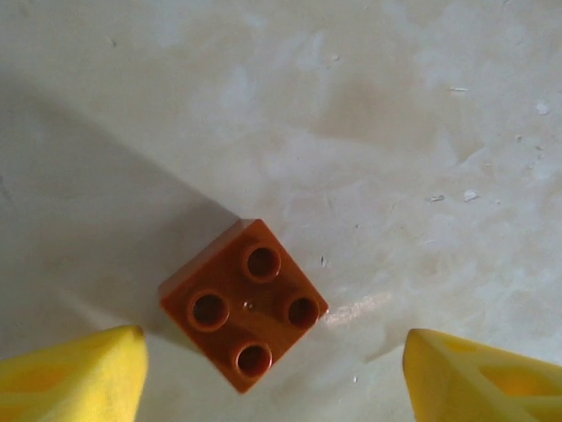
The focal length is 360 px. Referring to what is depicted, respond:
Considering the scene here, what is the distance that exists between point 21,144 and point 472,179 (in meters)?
0.148

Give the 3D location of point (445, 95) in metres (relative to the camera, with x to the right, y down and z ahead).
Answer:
(0.061, -0.043, 0.135)

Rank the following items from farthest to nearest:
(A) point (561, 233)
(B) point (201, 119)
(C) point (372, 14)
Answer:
(A) point (561, 233) → (C) point (372, 14) → (B) point (201, 119)

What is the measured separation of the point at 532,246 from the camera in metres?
0.149

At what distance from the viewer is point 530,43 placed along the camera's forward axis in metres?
0.152

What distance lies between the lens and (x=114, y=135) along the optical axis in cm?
9.6

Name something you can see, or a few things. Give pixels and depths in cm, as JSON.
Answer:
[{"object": "small orange-brown four-stud plastic brick", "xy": [244, 305], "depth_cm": 8.7}]

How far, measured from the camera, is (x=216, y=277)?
0.276 feet

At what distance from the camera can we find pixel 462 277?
136 millimetres

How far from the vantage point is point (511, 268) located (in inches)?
5.69

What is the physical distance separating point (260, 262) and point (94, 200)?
0.155 feet

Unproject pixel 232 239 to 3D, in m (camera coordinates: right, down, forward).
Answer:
(-0.012, 0.007, 0.089)

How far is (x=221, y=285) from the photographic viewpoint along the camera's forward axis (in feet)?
0.278

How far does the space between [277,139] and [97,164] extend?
0.052 meters

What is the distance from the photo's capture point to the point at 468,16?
0.140 meters

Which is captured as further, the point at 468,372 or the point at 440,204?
the point at 440,204

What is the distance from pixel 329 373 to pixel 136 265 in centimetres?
6.9

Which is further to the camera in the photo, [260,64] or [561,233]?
[561,233]
